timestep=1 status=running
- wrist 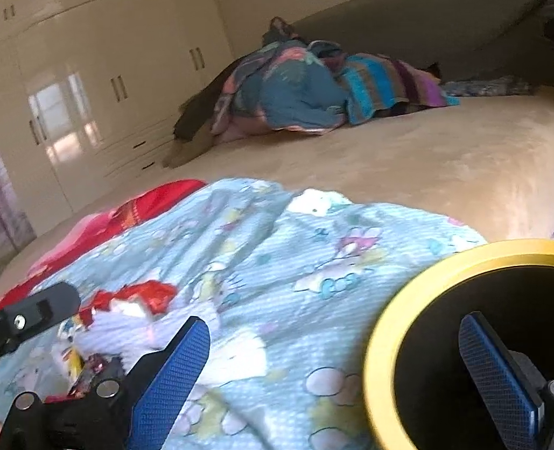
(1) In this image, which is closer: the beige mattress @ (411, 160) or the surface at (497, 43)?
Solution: The beige mattress @ (411, 160).
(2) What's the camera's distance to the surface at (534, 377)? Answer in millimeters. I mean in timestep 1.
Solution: 61 mm.
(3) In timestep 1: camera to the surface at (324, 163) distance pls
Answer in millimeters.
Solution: 819 mm.
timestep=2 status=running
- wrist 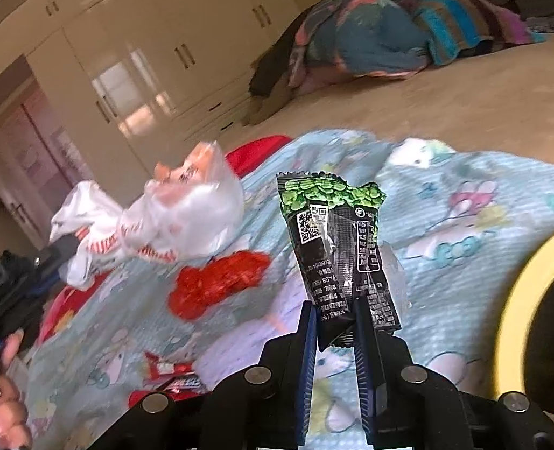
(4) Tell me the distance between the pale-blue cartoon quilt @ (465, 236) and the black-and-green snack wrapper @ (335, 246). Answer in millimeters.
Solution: 206 mm.
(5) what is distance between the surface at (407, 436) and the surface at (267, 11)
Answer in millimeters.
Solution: 3287 mm.
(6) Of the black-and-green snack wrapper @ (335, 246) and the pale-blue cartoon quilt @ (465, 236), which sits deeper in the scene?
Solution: The pale-blue cartoon quilt.
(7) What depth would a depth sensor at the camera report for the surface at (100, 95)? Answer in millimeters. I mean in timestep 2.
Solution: 2344 mm.
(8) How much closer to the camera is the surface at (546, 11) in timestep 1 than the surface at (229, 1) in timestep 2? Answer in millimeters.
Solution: 1956 mm.
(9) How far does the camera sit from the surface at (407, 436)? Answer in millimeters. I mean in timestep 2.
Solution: 59 mm.
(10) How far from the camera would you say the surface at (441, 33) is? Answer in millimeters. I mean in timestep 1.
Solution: 1224 mm.
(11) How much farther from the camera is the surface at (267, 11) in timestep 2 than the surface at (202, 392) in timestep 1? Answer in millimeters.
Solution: 2364 mm.
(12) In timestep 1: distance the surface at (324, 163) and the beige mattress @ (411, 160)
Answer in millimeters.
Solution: 241 mm.
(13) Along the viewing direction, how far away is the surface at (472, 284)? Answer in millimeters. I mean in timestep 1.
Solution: 271 mm.
